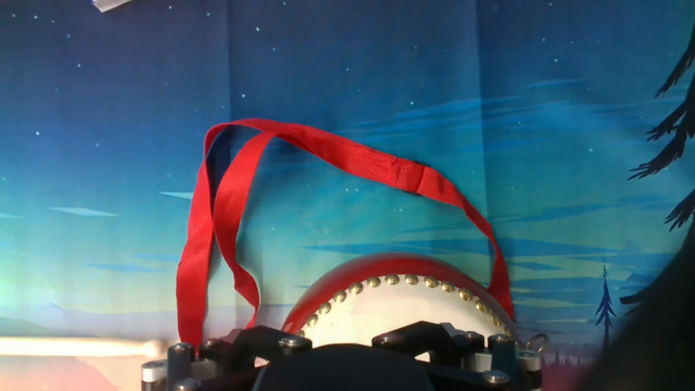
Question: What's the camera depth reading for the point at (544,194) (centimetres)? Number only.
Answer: 43.1

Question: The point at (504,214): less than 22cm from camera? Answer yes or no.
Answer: No.

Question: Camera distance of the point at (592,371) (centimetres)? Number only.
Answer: 43.3

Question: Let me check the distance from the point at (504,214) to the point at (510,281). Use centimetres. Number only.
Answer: 5.9

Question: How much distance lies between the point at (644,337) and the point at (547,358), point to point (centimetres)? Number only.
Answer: 8.8

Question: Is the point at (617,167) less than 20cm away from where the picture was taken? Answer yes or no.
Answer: No.

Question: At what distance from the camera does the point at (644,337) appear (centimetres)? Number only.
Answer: 43.2

